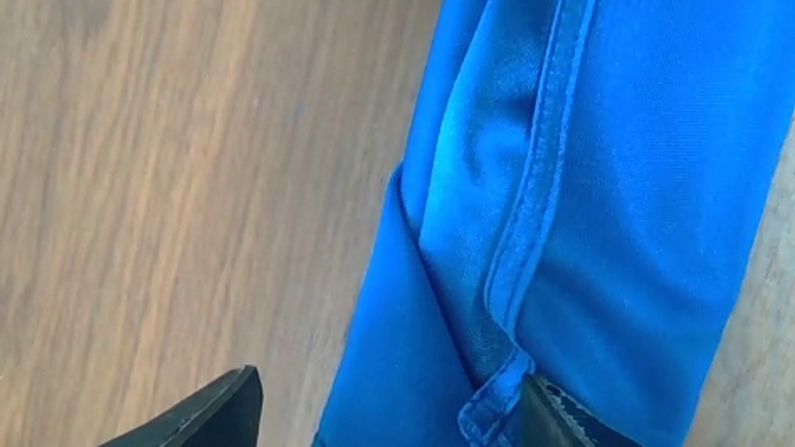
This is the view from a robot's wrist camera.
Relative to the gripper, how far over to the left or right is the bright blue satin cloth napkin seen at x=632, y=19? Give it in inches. right: 2.1 inches
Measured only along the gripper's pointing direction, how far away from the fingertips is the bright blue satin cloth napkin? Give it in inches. around 2.1 inches
